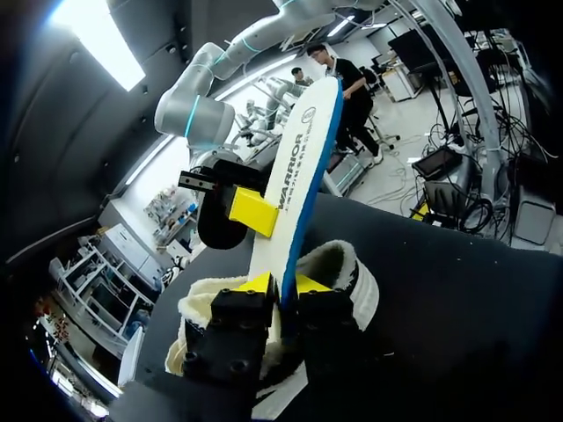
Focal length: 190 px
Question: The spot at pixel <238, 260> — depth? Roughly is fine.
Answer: Around 36 cm.

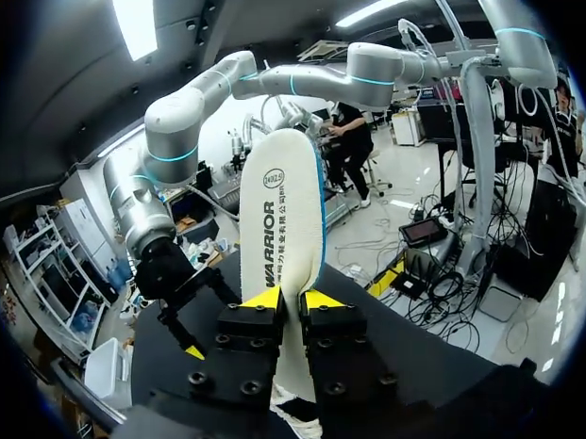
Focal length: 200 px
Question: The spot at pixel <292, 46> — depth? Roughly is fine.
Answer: Around 360 cm.

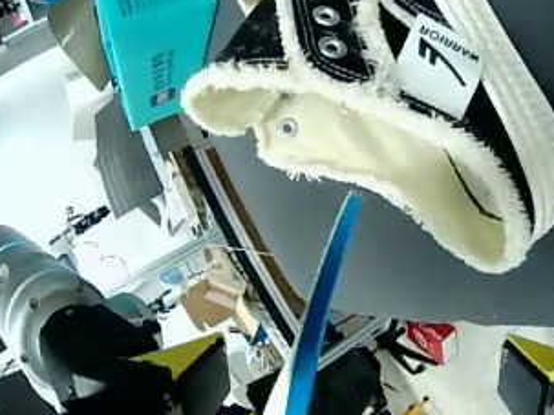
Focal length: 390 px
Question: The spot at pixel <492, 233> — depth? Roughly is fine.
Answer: Around 17 cm.

